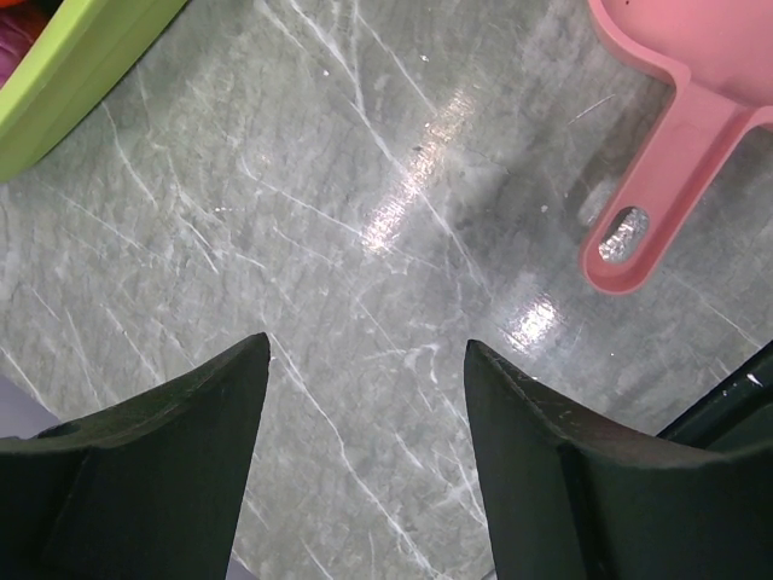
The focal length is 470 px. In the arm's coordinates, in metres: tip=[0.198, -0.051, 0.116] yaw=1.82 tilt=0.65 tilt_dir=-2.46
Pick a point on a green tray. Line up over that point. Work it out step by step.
Green tray: at (92, 41)
Going straight down, the gripper lands at: (438, 268)
Error right in the image ~ -0.143 m
Error up in the image ~ 0.104 m
Image right, in the arm's axes = (cos(yaw), sin(yaw)) = (cos(1.82), sin(1.82)) = (-0.247, 0.969)
Image up, in the arm's axes = (-sin(yaw), cos(yaw)) = (-0.969, -0.247)
Move = error right * image right + error up * image up = -0.143 * (-0.247, 0.969) + 0.104 * (-0.969, -0.247) = (-0.065, -0.164) m
Goal = tip + move = (0.198, -0.051) + (-0.065, -0.164) = (0.133, -0.215) m
Length of the move = sqrt((-0.065)**2 + (-0.164)**2) = 0.176 m
Lined up already (within 0.02 m)? 0.176 >= 0.02, so no
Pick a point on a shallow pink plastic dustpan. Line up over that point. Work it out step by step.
Shallow pink plastic dustpan: at (709, 47)
Going straight down, the gripper lands at: (438, 268)
Error right in the image ~ 0.106 m
Error up in the image ~ 0.100 m
Image right, in the arm's axes = (cos(yaw), sin(yaw)) = (cos(1.82), sin(1.82)) = (-0.247, 0.969)
Image up, in the arm's axes = (-sin(yaw), cos(yaw)) = (-0.969, -0.247)
Move = error right * image right + error up * image up = 0.106 * (-0.247, 0.969) + 0.100 * (-0.969, -0.247) = (-0.123, 0.078) m
Goal = tip + move = (0.198, -0.051) + (-0.123, 0.078) = (0.075, 0.027) m
Length of the move = sqrt((-0.123)**2 + 0.078**2) = 0.146 m
Lined up already (within 0.02 m)? 0.146 >= 0.02, so no
